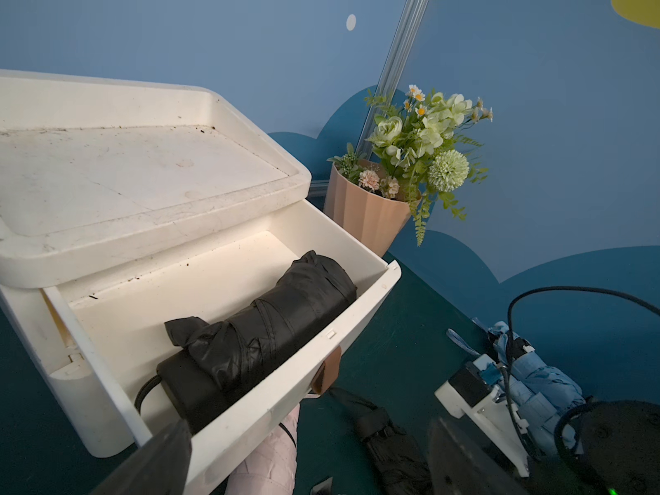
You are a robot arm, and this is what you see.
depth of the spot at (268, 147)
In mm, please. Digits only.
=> 317
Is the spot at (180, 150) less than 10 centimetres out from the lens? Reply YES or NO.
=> NO.
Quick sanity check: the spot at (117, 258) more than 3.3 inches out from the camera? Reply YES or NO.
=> YES.
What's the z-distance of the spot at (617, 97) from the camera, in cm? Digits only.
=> 48.6
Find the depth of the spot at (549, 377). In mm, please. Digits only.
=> 452
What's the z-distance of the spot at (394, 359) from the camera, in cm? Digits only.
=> 45.8
